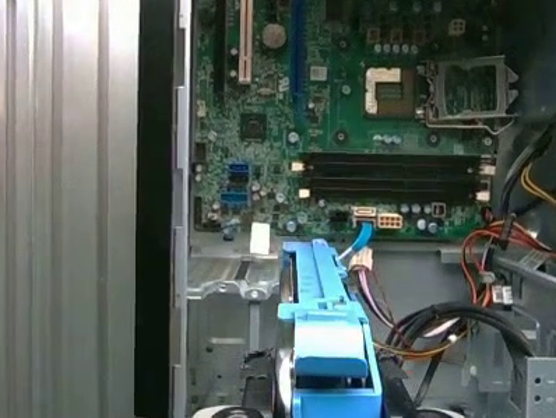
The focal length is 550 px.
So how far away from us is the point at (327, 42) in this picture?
around 44.2 cm

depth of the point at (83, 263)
around 47.2 cm

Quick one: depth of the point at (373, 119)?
around 44.4 cm

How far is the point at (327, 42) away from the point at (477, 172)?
around 15.9 cm

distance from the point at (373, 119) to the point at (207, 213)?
around 15.5 cm

